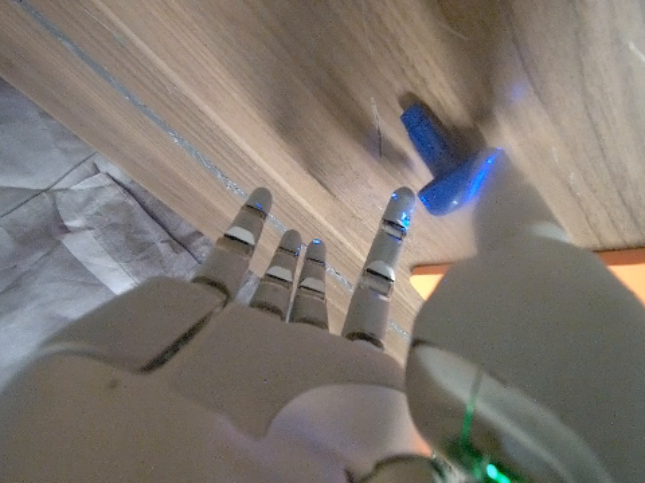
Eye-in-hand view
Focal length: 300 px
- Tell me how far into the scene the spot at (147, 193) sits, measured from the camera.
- roughly 52.7 cm
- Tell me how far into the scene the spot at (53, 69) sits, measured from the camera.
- roughly 33.4 cm
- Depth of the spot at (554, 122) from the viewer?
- roughly 12.2 cm
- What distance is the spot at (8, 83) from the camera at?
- roughly 45.8 cm
